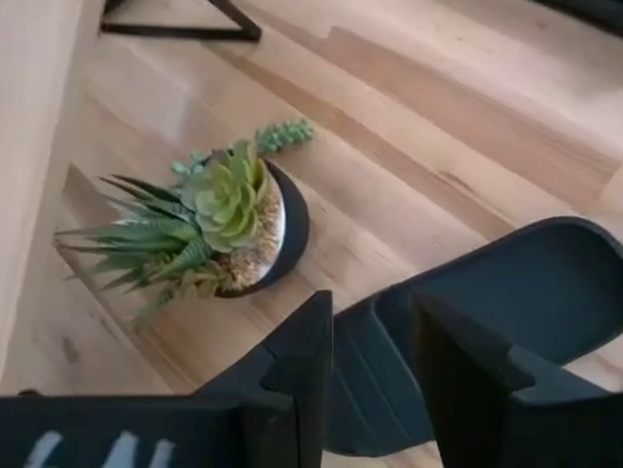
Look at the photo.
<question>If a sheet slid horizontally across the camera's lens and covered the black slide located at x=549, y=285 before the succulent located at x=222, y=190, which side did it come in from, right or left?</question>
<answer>Right</answer>
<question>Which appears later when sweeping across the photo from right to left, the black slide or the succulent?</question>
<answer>The succulent</answer>
